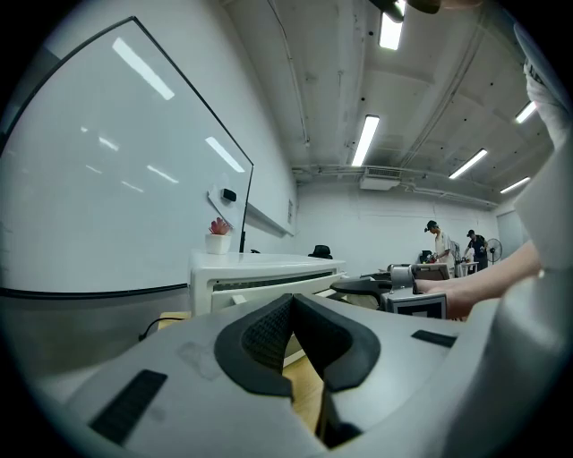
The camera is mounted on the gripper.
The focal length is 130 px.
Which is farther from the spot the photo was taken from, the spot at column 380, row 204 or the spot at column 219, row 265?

The spot at column 380, row 204.

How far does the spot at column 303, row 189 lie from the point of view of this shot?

3.78 meters.

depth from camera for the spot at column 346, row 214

3.41 meters.

